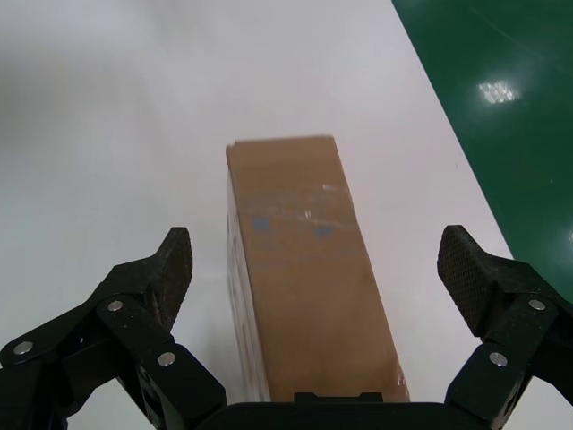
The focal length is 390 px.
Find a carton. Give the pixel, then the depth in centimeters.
(304, 259), 15.4 cm

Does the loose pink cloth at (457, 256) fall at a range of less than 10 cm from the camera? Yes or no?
I can't tell, because I don't see any loose pink cloth.

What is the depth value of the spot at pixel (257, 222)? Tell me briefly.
15.9 cm.

